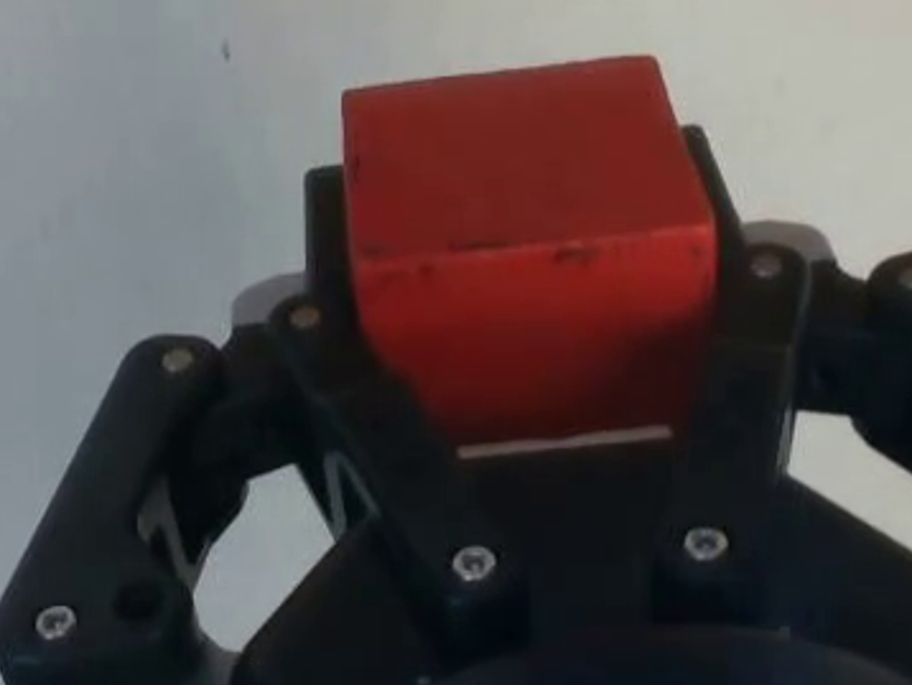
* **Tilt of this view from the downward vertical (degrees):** 40°
